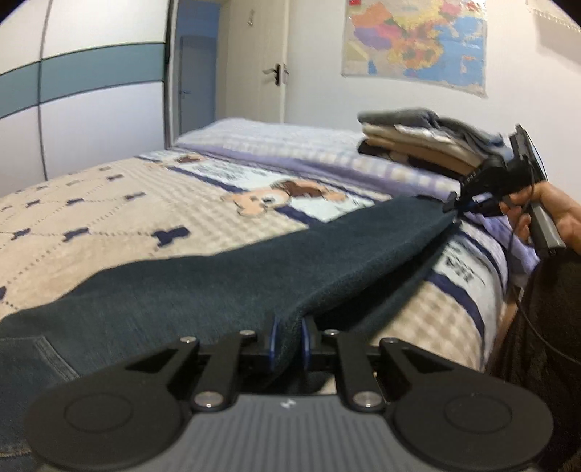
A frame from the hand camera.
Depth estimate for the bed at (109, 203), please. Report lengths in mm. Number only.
525
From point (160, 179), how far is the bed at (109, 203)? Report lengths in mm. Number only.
193
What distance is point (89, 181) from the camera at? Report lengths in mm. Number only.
740
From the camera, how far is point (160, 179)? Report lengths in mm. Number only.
684
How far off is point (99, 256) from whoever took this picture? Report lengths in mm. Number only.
317
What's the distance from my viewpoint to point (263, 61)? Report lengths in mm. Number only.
1839
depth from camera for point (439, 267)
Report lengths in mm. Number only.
311
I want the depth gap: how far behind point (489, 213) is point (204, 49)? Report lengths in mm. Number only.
2521
